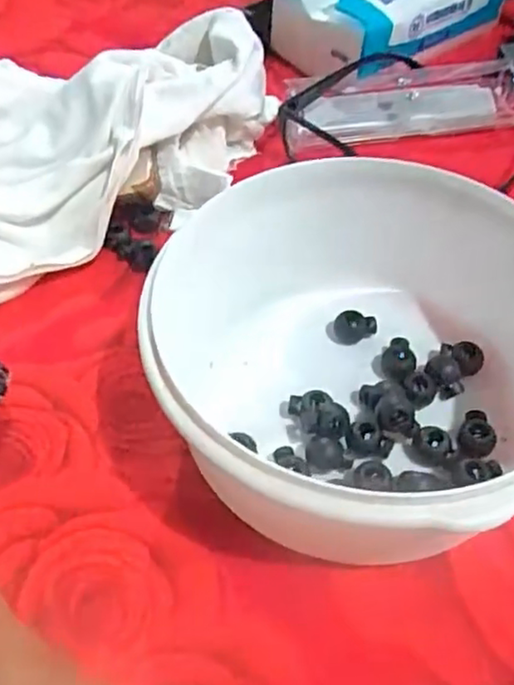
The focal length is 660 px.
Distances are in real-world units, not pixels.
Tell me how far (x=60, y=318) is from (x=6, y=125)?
0.419 ft

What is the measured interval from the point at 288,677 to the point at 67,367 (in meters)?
0.17

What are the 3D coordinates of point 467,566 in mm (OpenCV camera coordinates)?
(79, 84, 248)

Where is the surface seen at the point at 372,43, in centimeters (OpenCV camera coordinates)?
(7.6, -19.7, 42.9)

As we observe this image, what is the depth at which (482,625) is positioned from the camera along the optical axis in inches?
9.38

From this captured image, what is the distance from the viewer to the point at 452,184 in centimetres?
27.9

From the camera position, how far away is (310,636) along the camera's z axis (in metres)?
0.24

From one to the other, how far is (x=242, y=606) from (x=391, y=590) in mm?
55

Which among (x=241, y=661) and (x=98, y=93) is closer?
(x=241, y=661)

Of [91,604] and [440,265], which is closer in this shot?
[91,604]

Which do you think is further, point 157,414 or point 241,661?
point 157,414

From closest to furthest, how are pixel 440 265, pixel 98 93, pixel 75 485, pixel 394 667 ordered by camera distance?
pixel 394 667, pixel 75 485, pixel 440 265, pixel 98 93

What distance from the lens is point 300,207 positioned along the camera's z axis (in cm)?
30.1

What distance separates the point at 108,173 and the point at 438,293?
18.3 cm

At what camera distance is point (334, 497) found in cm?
19.1

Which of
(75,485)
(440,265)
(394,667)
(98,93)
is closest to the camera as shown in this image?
(394,667)

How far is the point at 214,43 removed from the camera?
411mm

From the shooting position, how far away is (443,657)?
0.763 feet

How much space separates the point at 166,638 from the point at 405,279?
19.6 cm

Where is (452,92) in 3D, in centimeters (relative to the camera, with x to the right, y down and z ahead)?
(12.9, -16.5, 43.1)

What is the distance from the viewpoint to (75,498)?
26.6cm

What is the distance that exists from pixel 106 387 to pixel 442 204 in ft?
0.57

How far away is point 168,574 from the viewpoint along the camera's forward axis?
0.25m
